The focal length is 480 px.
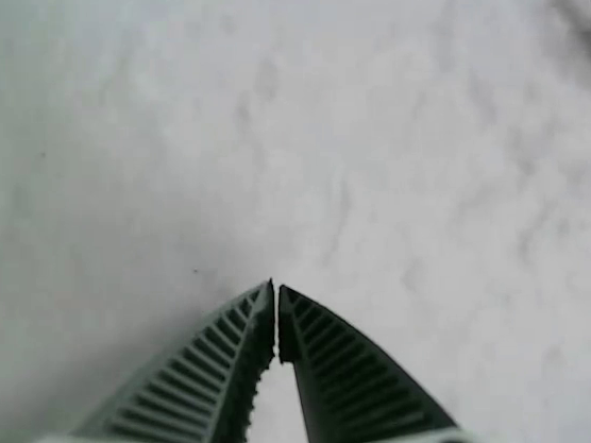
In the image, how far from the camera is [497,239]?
15.0cm

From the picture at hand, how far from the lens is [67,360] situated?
0.446 ft

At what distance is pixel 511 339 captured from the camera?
0.14 m

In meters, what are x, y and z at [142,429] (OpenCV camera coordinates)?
(-0.025, 0.035, 0.081)

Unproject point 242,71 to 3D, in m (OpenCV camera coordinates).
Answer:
(-0.017, -0.048, 0.152)

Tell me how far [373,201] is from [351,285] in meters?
0.03

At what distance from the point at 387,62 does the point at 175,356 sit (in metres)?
0.11

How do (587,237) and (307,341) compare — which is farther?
(587,237)

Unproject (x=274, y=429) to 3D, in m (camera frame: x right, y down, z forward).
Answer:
(-0.006, 0.059, 0.138)

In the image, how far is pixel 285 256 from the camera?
14.4 centimetres

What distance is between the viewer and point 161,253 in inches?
5.59

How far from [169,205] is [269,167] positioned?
32 millimetres

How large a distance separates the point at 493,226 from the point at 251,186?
0.08 metres

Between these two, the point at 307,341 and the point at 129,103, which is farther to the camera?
the point at 129,103

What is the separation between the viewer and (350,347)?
4.01 inches

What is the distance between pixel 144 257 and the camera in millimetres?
142

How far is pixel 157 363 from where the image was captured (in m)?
0.10

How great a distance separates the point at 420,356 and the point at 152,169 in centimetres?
9.8

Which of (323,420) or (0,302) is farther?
(0,302)

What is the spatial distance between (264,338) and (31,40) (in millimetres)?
117

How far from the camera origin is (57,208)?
0.466ft
